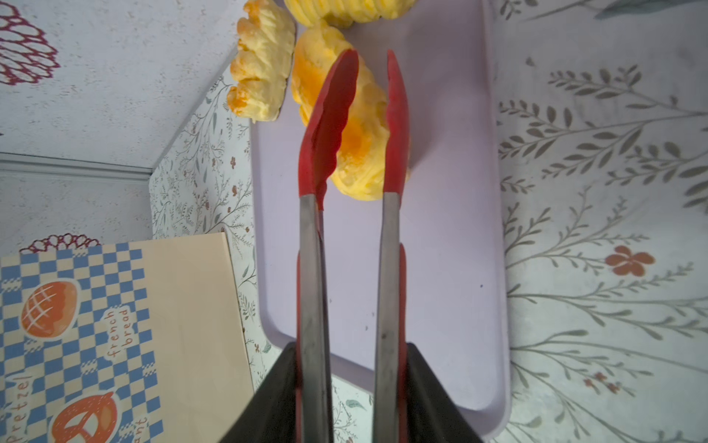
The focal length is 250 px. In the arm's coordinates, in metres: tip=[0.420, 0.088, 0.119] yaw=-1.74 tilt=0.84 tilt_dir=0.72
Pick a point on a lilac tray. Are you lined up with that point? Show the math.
Lilac tray: pixel (440, 268)
Going straight down, the gripper lands at: (445, 295)
Error right in the picture ≈ -0.003 m
Error up in the picture ≈ 0.017 m
Picture right, in the arm's axes = (cos(yaw), sin(yaw)) = (cos(-1.74), sin(-1.74)) = (-0.168, -0.986)
Picture up, in the arm's axes = (-sin(yaw), cos(yaw)) = (0.986, -0.168)
Move = error right · picture right + error up · picture up = -0.003 · (-0.168, -0.986) + 0.017 · (0.986, -0.168) = (0.017, 0.000) m
Target = tip + move = (0.420, 0.088) + (0.017, 0.000) = (0.437, 0.088) m
Length of the move = √(0.017² + 0.000²) = 0.017 m
Lined up (within 0.02 m)? 0.017 < 0.02, so yes
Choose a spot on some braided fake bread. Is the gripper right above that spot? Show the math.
Braided fake bread: pixel (361, 153)
Going straight down, the gripper lands at: (445, 295)
Error right in the picture ≈ -0.037 m
Error up in the picture ≈ 0.089 m
Picture right, in the arm's axes = (cos(yaw), sin(yaw)) = (cos(-1.74), sin(-1.74)) = (-0.168, -0.986)
Picture up, in the arm's axes = (-sin(yaw), cos(yaw)) = (0.986, -0.168)
Move = error right · picture right + error up · picture up = -0.037 · (-0.168, -0.986) + 0.089 · (0.986, -0.168) = (0.094, 0.022) m
Target = tip + move = (0.420, 0.088) + (0.094, 0.022) = (0.514, 0.110) m
Length of the move = √(0.094² + 0.022²) = 0.097 m
Lined up (within 0.02 m)? 0.097 ≥ 0.02, so no
